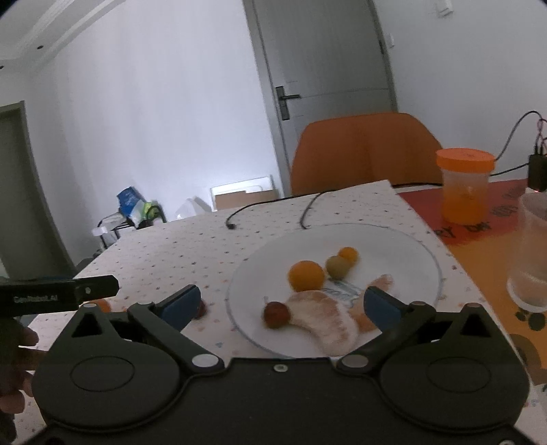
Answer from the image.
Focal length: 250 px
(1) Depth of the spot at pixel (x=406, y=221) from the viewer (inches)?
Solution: Somewhere near 14.5 in.
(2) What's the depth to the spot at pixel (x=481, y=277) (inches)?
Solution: 8.7 in, roughly.
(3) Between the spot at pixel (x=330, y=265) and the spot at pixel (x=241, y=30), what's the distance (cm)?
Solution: Just about 176.3 cm.
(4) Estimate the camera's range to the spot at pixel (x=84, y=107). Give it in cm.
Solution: Roughly 155.7 cm.
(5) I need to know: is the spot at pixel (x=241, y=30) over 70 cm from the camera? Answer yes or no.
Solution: yes
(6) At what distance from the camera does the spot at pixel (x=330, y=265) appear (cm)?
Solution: 27.2 cm from the camera.
